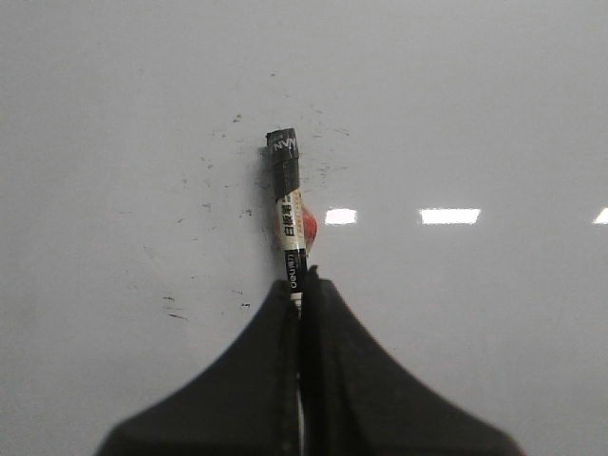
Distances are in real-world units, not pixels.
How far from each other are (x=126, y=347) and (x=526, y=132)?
0.33 metres

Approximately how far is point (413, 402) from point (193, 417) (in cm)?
3.1

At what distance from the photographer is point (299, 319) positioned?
0.13 metres

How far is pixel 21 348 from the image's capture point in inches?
13.08

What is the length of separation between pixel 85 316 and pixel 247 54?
221 mm

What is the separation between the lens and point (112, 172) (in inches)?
13.15

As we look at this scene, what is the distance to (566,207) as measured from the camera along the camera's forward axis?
0.34 meters

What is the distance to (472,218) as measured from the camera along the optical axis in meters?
0.34

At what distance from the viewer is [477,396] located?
33.4 centimetres

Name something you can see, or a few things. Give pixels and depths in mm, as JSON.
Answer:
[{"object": "marker", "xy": [287, 204], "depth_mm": 256}]

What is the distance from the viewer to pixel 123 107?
0.34m

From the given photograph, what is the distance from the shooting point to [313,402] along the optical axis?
0.09 m

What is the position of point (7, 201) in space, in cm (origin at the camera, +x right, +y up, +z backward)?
(-21.0, 0.4, -33.2)

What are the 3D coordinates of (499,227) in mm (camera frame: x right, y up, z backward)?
(142, -15, -342)

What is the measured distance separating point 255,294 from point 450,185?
0.16 metres
